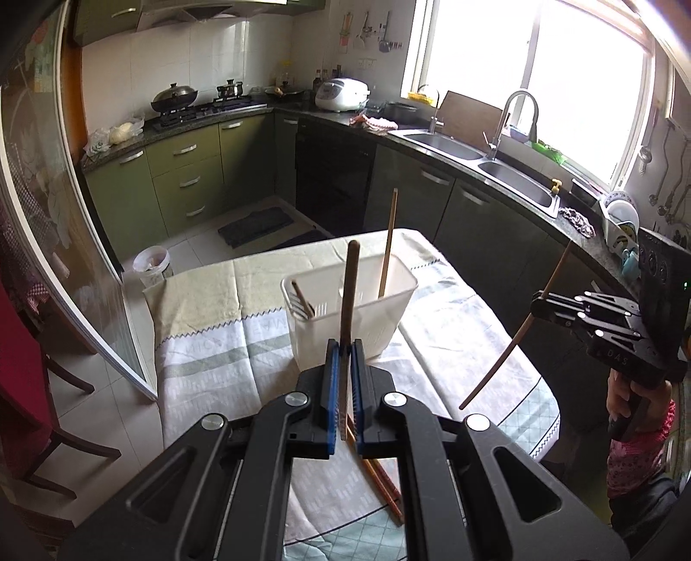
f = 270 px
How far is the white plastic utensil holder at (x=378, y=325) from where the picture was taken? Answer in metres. 0.313 metres
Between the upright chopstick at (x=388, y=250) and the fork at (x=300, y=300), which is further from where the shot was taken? The upright chopstick
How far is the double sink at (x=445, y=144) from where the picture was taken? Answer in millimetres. 1176 millimetres
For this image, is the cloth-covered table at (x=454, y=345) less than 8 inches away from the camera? No
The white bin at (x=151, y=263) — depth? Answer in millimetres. 1260 millimetres
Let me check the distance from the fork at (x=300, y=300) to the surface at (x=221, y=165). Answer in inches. 63.2 inches
